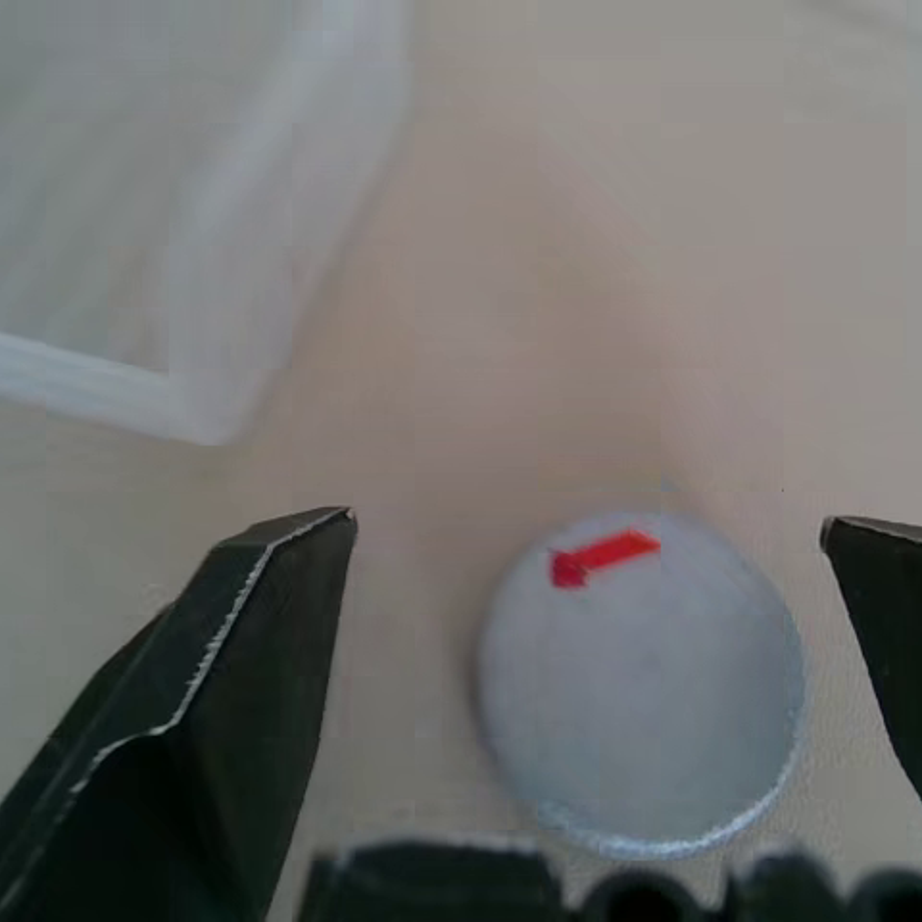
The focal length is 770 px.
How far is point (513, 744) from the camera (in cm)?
11.6
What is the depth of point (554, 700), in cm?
11.7
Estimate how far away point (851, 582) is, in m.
0.095
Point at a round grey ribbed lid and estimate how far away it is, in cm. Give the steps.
Pixel: (642, 682)
Endpoints: (641, 513), (641, 855)
Apparent size = 855 - 513 = 342 px
Real size ≈ 5.6 cm
Distance = focal length × real size / apparent size = 770 × 5.6 / 342 = 12.6 cm
